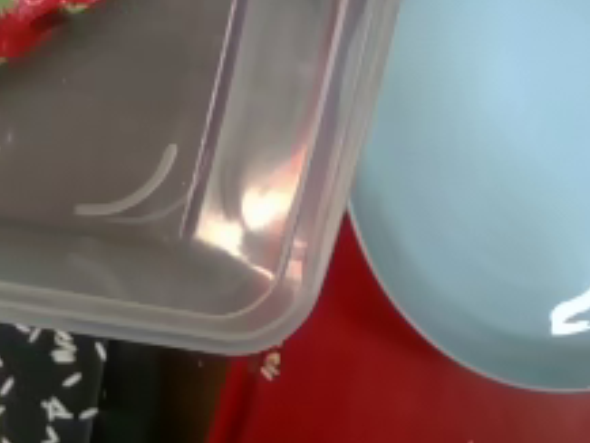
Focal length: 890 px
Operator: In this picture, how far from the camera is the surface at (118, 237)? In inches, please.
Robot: Somewhere near 11.2 inches.
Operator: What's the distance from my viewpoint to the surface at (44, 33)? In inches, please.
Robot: Roughly 10.3 inches from the viewpoint.
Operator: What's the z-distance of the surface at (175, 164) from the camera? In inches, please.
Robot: I'd estimate 11.3 inches.
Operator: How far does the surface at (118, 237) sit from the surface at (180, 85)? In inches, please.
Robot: Roughly 2.1 inches in a straight line.
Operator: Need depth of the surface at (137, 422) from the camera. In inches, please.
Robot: Looks like 11.6 inches.
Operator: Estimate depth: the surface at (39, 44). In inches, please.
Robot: It's about 10.7 inches away.
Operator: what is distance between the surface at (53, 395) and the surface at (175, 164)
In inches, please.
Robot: It comes to 3.4 inches.
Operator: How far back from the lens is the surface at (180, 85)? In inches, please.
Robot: Maybe 11.3 inches.
